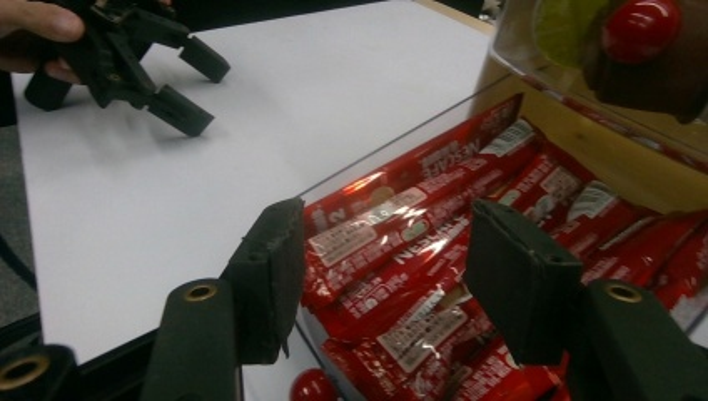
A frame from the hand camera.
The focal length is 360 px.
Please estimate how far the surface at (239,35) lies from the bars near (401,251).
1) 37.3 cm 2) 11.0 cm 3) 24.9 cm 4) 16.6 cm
1)

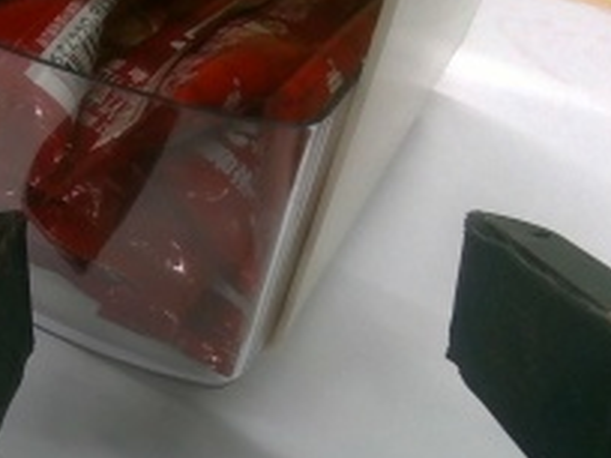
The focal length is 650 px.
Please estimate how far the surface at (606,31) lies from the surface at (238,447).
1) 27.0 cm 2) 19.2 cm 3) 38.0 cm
1)

